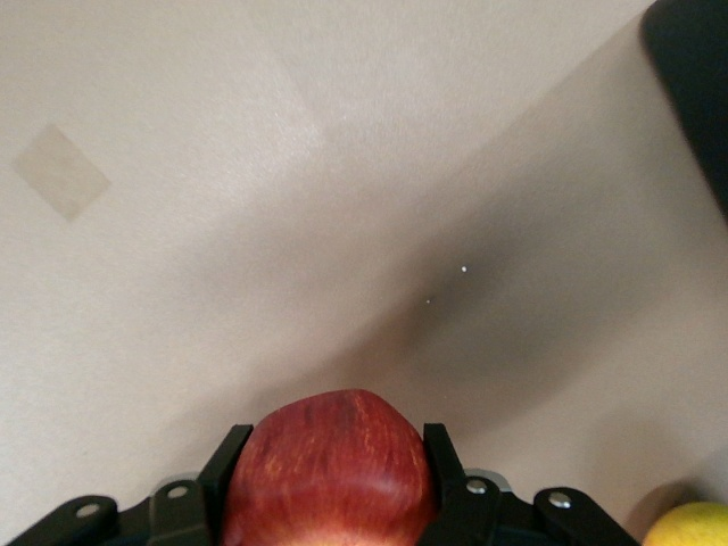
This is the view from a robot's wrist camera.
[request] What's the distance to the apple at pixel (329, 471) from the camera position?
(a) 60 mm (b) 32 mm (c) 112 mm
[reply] (c) 112 mm
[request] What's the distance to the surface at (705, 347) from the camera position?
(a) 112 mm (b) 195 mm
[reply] (b) 195 mm
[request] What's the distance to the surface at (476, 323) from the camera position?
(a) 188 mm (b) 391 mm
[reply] (a) 188 mm
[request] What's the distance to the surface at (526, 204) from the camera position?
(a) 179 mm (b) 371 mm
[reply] (a) 179 mm
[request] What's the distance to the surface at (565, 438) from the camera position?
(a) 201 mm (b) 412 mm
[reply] (a) 201 mm
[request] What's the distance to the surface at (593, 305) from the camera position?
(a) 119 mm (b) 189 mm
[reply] (b) 189 mm
